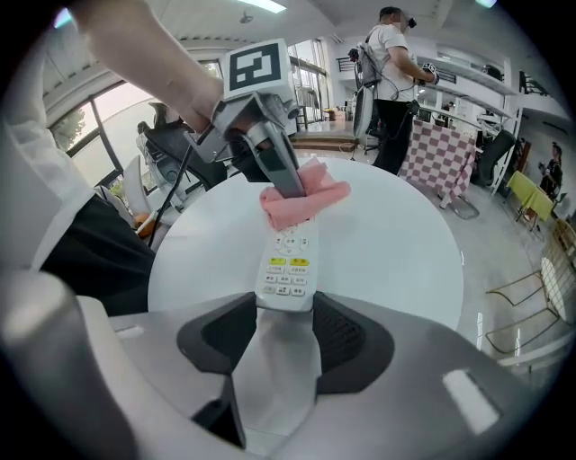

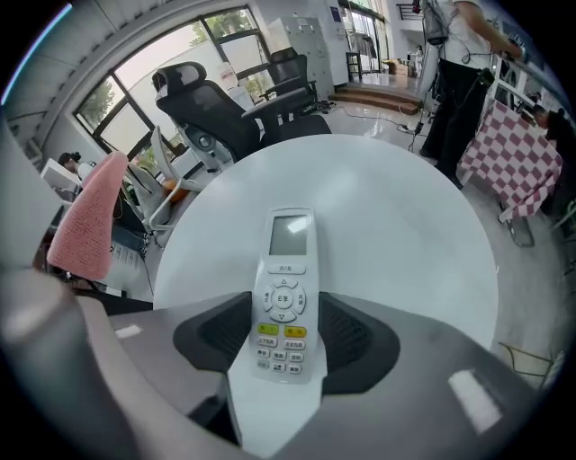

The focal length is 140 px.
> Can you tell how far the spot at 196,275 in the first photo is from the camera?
The camera is separated from the spot at 196,275 in the first photo by 16.6 cm.
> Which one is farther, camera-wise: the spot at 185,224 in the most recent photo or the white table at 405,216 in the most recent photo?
Comparing the spot at 185,224 in the most recent photo with the white table at 405,216 in the most recent photo, the object at greater depth is the spot at 185,224 in the most recent photo.
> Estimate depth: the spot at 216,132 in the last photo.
The picture puts the spot at 216,132 in the last photo at a depth of 53.4 cm.
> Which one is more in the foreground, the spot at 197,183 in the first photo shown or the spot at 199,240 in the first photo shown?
Of the spot at 197,183 in the first photo shown and the spot at 199,240 in the first photo shown, the camera is closer to the spot at 199,240 in the first photo shown.
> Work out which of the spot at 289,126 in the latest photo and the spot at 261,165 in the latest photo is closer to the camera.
The spot at 289,126 in the latest photo and the spot at 261,165 in the latest photo differ in depth, and the closer of them is the spot at 261,165 in the latest photo.
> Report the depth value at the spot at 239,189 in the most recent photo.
The distance between the lens and the spot at 239,189 in the most recent photo is 23.1 cm.
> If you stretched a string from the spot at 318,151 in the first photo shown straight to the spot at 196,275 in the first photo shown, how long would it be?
distance from the spot at 318,151 in the first photo shown to the spot at 196,275 in the first photo shown is roughly 306.7 cm
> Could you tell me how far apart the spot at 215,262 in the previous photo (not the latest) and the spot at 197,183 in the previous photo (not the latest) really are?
The spot at 215,262 in the previous photo (not the latest) and the spot at 197,183 in the previous photo (not the latest) sit about 302.1 cm from each other.
